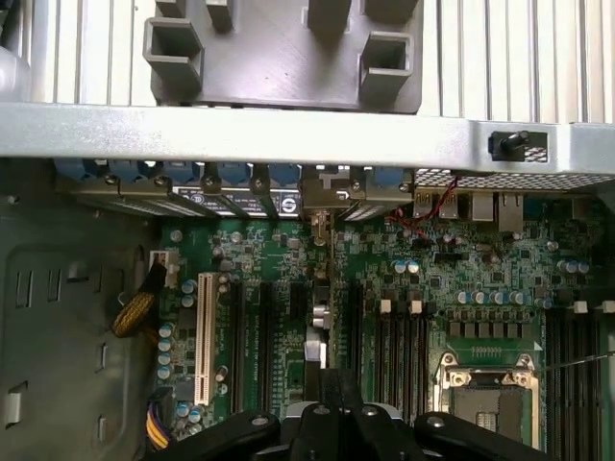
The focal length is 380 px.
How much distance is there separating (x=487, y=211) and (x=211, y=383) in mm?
216

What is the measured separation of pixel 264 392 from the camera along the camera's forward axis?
0.261m

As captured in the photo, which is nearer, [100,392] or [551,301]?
[100,392]

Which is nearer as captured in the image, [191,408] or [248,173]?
[248,173]

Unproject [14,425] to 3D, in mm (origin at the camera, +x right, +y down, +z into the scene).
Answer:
(-108, 71, 139)

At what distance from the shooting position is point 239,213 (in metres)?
0.239

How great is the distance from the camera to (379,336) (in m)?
0.264

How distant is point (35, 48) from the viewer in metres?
0.296

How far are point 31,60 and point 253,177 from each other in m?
0.265

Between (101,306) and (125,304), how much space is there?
1.6cm

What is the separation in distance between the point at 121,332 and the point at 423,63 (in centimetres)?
28.9

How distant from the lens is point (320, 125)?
4.60 inches

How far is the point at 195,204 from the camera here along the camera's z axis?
196 millimetres

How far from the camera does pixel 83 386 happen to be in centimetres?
18.3

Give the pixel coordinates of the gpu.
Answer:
(317,318)

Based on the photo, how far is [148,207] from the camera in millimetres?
205

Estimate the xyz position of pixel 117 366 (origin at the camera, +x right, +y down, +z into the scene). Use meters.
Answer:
(-0.110, 0.077, 0.219)
